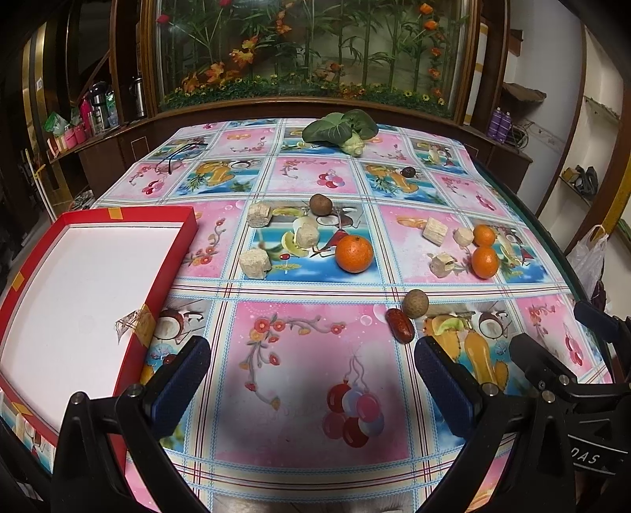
Q1. Would you say the brown round fruit at (x=415, y=303) sits under 4.7 inches away from the camera?
A1. Nope

Q2. Which lies at the greater depth: the red date at (x=398, y=326) or the leafy green vegetable at (x=342, y=128)?
A2. The leafy green vegetable

Q3. Which is further off, the point at (x=257, y=420) or the dark fruit at (x=407, y=171)?
A3. The dark fruit at (x=407, y=171)

